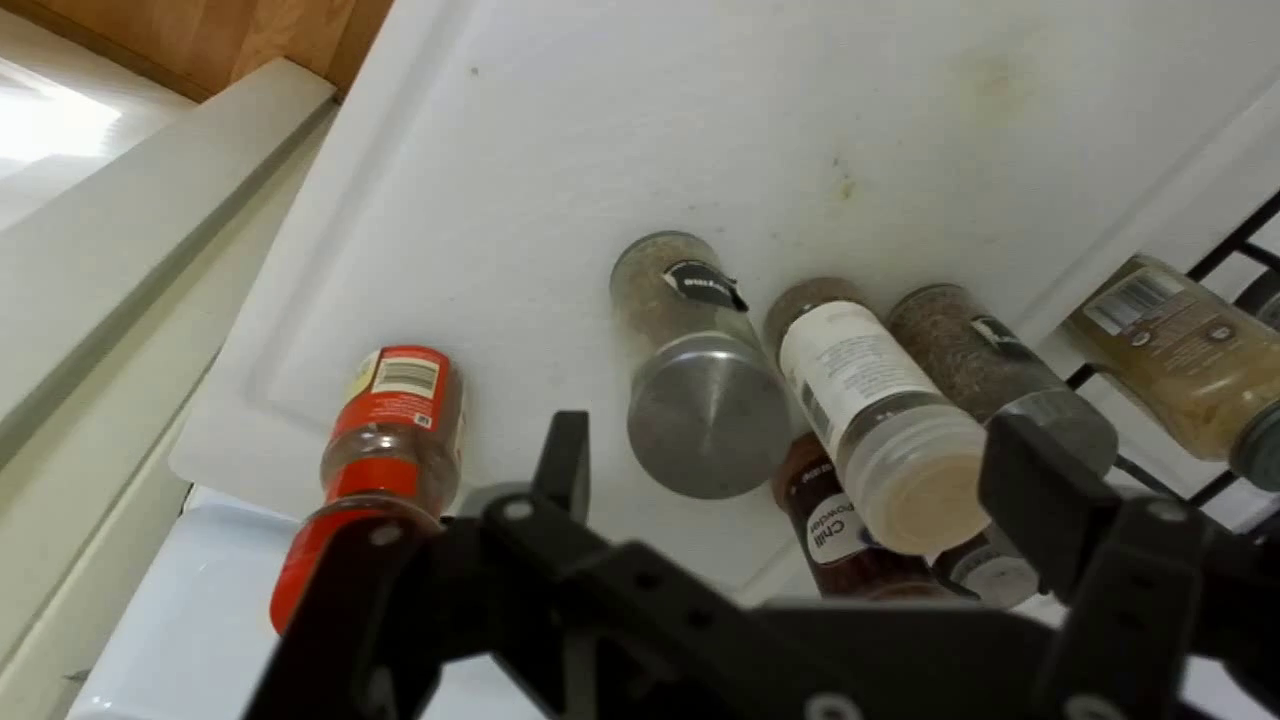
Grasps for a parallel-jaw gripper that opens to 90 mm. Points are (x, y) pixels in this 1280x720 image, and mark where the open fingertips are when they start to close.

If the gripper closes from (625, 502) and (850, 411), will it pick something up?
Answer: No

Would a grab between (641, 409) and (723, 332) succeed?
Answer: No

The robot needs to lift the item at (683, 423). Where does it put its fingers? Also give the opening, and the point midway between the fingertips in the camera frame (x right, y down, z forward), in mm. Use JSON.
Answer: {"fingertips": [[586, 413], [803, 342]], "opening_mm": 67, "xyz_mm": [14, 4, 215]}

